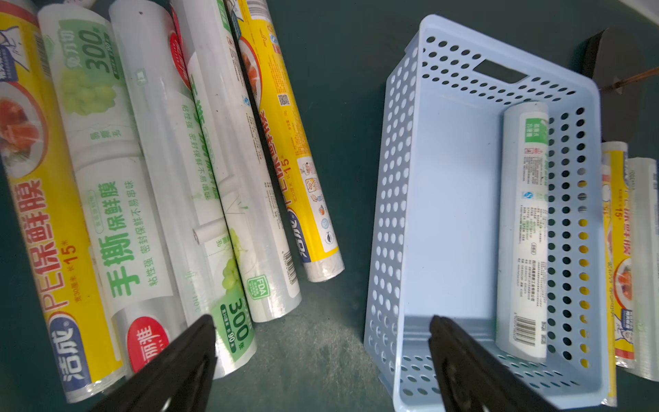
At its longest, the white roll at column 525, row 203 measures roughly 11.6 in.
